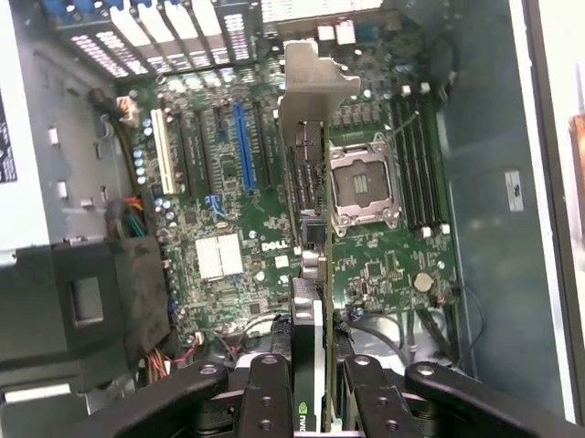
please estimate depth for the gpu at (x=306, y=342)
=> The distance between the lens and the gpu at (x=306, y=342) is 5.1 inches.
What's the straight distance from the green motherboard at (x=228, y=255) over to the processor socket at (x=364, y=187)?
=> The distance of the green motherboard at (x=228, y=255) from the processor socket at (x=364, y=187) is about 6.2 inches.
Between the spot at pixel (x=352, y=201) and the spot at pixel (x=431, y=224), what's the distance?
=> The segment joining the spot at pixel (x=352, y=201) and the spot at pixel (x=431, y=224) has a length of 3.4 inches.
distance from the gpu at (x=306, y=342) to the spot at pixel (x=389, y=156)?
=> The gpu at (x=306, y=342) and the spot at pixel (x=389, y=156) are 11.6 inches apart.
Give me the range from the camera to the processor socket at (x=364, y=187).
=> From where the picture was taken, the processor socket at (x=364, y=187) is about 15.0 inches away.
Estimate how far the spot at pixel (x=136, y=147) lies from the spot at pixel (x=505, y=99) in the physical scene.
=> The distance of the spot at pixel (x=505, y=99) from the spot at pixel (x=136, y=147) is about 13.4 inches.
